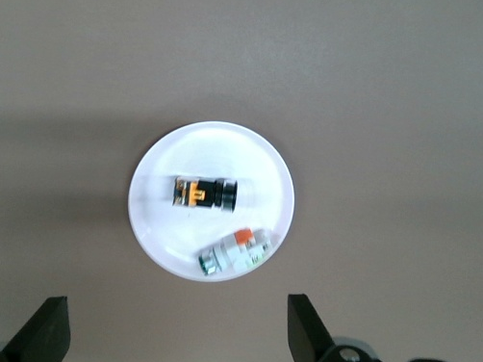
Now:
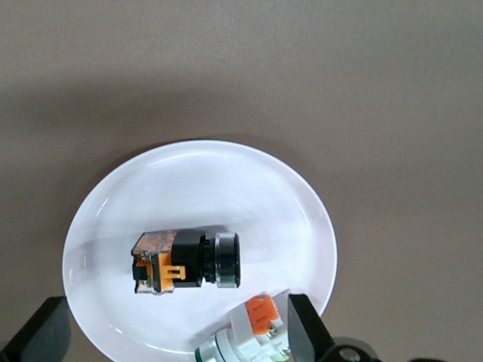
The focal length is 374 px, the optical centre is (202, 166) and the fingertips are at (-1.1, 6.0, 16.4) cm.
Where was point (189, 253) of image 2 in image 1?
[209, 185]
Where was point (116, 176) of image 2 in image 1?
[171, 137]
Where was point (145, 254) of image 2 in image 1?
[183, 182]
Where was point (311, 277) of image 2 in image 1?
[276, 220]
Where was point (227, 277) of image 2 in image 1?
[227, 204]
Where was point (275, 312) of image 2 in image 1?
[252, 235]
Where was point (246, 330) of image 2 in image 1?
[233, 244]
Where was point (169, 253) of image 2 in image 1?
[197, 184]
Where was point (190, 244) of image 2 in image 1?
[209, 181]
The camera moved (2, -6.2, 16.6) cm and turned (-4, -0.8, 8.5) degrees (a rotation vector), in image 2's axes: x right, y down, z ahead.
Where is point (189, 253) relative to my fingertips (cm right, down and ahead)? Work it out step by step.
Same point in image 1: (209, 185)
Lens distortion: small
With the camera's turn undone = (209, 185) rotated by (4, 0.8, -8.5) degrees = (215, 157)
Shift in y = 157 - 253 = -96 px
Pixels from centre = 157 - 166 = -9 px
Depth = (focal length × move down - pixels from centre × move ahead) / shift = (374 × (-6.2) - (-9) × 16.6) / (-96) = (-2318.8 - (-149.4)) / (-96) = -2169.4 / (-96) = 22.6 cm
Right of the camera = (x - centre x) × depth / focal length = (189 - 202) × 22.6 / 374 = -0.8 cm
Down from the camera = (y - centre y) × depth / focal length = (253 - 166) × 22.6 / 374 = 5.3 cm
Offset = (right, down, depth) - fingertips = (-0.8, 5.3, 22.6) - (-1.1, 6.0, 16.4) = (0.3, -0.7, 6.2) cm
Between the fingers? no
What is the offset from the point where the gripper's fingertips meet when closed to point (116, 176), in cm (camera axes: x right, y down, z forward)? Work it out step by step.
Same point in image 1: (171, 137)
Lens distortion: small
With the camera's turn undone = (171, 137) rotated by (4, 0.8, -8.5) degrees = (170, 115)
Shift in y = 115 - 176 = -61 px
Pixels from centre = 115 - 166 = -51 px
Depth = (focal length × move down - pixels from centre × move ahead) / shift = (374 × (-6.2) - (-51) × 16.6) / (-61) = (-2318.8 - (-846.6)) / (-61) = -1472.2 / (-61) = 24.1 cm
Right of the camera = (x - centre x) × depth / focal length = (116 - 202) × 24.1 / 374 = -5.5 cm
Down from the camera = (y - centre y) × depth / focal length = (176 - 166) × 24.1 / 374 = 0.6 cm
Offset = (right, down, depth) - fingertips = (-5.5, 0.6, 24.1) - (-1.1, 6.0, 16.4) = (-4.4, -5.4, 7.7) cm
Between the fingers? no
